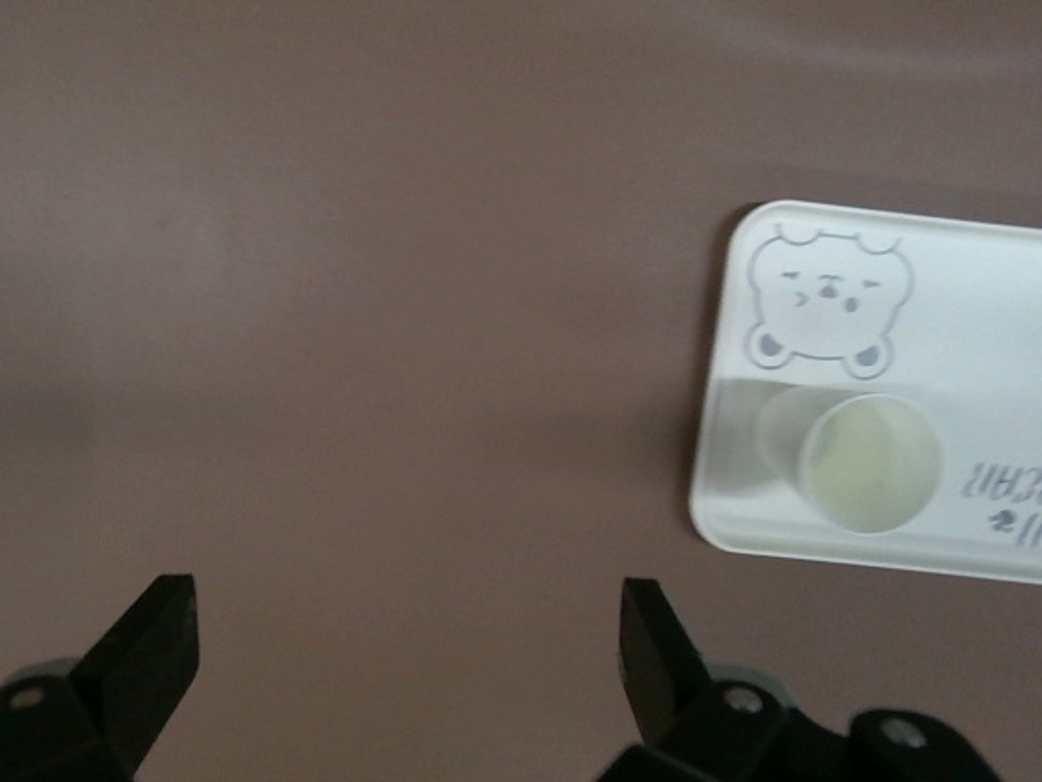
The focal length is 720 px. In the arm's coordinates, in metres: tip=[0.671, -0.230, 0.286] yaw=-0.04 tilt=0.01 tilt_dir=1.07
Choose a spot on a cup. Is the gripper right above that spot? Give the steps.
Cup: at (859, 452)
Spot straight below the gripper: (435, 408)
Error right in the picture ≈ 0.223 m
Error up in the picture ≈ -0.014 m
Picture right, in the arm's axes = (cos(yaw), sin(yaw)) = (cos(-0.04), sin(-0.04)) = (0.999, -0.040)
Picture up, in the arm's axes = (-sin(yaw), cos(yaw)) = (0.040, 0.999)
Move = error right · picture right + error up · picture up = 0.223 · (0.999, -0.040) + (-0.014) · (0.040, 0.999) = (0.222, -0.023) m
Target = tip + move = (0.671, -0.230) + (0.222, -0.023) = (0.893, -0.253) m
Distance to move = √(0.222² + (-0.023)²) = 0.223 m
Lined up (within 0.02 m)? 0.223 ≥ 0.02, so no
